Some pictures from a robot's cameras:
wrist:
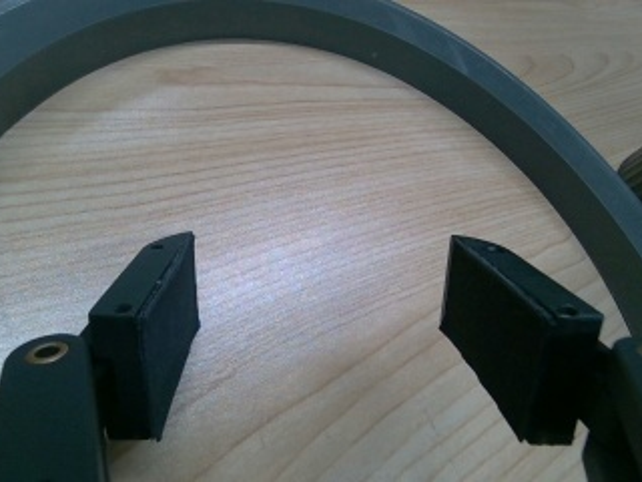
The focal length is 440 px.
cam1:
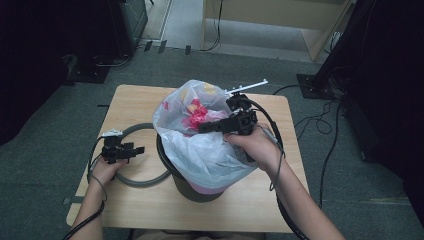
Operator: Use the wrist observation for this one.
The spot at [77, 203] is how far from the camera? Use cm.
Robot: 10.4 centimetres
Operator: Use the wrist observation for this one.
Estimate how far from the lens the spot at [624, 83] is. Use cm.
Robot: 29.8 centimetres
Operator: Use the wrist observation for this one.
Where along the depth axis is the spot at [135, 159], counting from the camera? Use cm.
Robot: 11.7 centimetres
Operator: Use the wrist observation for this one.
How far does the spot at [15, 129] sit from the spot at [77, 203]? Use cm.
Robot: 2.6 centimetres
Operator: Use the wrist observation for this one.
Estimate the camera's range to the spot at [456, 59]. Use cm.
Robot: 18.7 centimetres
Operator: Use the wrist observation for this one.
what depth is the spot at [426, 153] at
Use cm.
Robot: 17.4 centimetres
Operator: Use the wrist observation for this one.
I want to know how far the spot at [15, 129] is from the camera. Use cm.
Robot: 10.6 centimetres
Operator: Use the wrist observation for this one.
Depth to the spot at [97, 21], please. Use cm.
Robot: 11.6 centimetres
